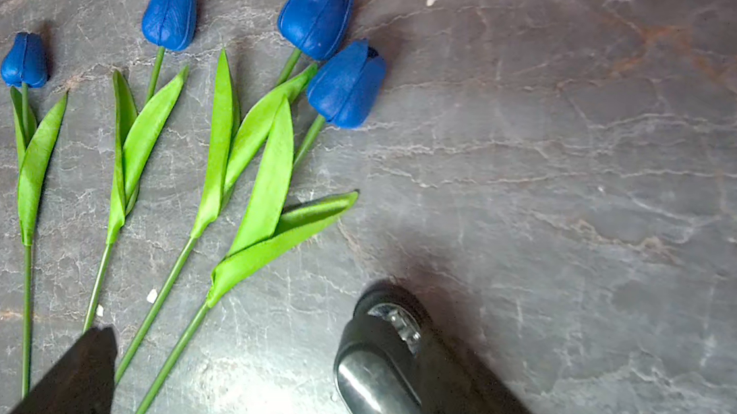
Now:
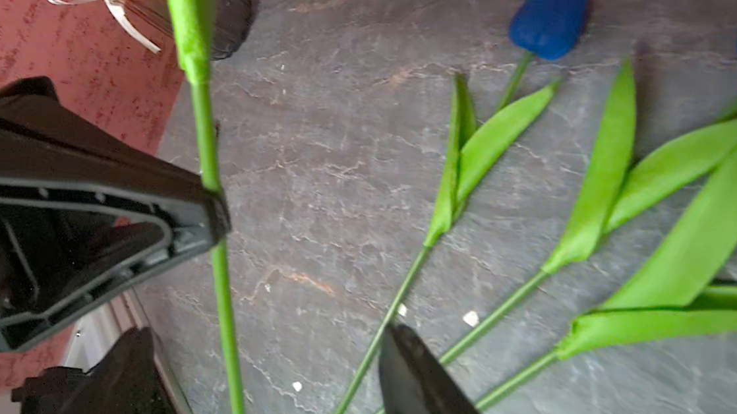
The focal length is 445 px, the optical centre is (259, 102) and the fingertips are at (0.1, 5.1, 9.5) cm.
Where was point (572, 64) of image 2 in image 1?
[197, 52]
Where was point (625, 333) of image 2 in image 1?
[245, 269]
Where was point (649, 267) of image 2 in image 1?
[248, 212]
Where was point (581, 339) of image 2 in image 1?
[219, 285]
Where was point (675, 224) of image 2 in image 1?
[257, 173]
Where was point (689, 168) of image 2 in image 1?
[263, 127]
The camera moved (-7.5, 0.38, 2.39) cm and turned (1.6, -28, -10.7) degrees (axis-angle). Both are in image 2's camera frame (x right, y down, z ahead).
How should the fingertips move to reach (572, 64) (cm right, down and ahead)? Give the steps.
Same point in image 1: (197, 52)
Lens distortion: small
Corrected for the turn = (197, 52) rotated by (-1.6, 28, 10.7) degrees = (430, 72)
Parallax in x = 430 - 572 = -142 px
Pixels from centre = 430 - 259 = 171 px
Depth = (focal length * move right - pixels from centre * move ahead) / parallax = (445 * (-7.5) - 171 * 2.39) / (-142) = (-3337.5 - 408.69) / (-142) = -3746.19 / (-142) = 26.4 cm
Right of the camera: about 18.6 cm
Down from the camera: about -2.1 cm
From the fingertips = (right, down, depth) - fingertips = (18.6, -2.1, 26.4) - (0.1, 5.1, 9.5) = (18.5, -7.2, 16.9) cm
Would the fingertips close on that exact spot? no
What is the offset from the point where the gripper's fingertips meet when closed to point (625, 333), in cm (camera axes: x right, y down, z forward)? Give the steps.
Same point in image 1: (245, 269)
Lens distortion: small
Corrected for the turn = (245, 269) rotated by (-1.6, 28, 10.7) degrees = (440, 316)
Parallax in x = 440 - 625 = -185 px
Pixels from centre = 440 - 259 = 181 px
Depth = (focal length * move right - pixels from centre * move ahead) / parallax = (445 * (-7.5) - 181 * 2.39) / (-185) = (-3337.5 - 432.59) / (-185) = -3770.09 / (-185) = 20.4 cm
Right of the camera: about 16.8 cm
Down from the camera: about 10.0 cm
From the fingertips = (right, down, depth) - fingertips = (16.8, 10.0, 20.4) - (0.1, 5.1, 9.5) = (16.7, 4.9, 10.9) cm
Would the fingertips close on that exact spot? no
